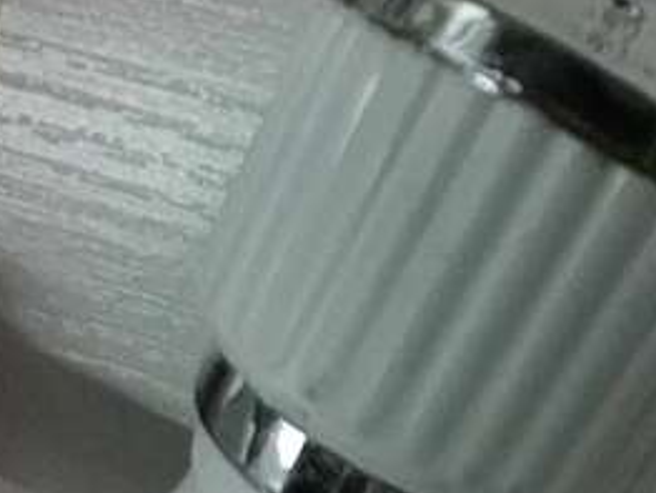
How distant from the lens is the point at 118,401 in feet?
0.286

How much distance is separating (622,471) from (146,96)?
0.181 ft

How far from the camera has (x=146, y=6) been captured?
0.081 meters

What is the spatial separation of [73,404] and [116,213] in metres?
0.021

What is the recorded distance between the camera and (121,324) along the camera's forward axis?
8.6 cm

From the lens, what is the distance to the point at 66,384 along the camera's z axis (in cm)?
8.7

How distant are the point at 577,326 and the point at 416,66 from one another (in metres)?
0.018

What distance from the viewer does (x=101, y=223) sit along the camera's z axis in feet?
0.276

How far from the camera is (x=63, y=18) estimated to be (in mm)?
82

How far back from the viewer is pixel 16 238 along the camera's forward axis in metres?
0.085

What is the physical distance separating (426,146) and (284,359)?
1.6cm

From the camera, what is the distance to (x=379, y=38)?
5.2 cm

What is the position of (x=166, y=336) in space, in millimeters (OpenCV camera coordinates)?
(-16, 9, 86)

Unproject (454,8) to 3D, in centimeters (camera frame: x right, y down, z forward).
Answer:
(0.7, -1.4, 4.9)

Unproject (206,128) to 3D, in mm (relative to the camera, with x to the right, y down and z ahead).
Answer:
(-12, -11, 82)

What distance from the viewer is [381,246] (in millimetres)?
51
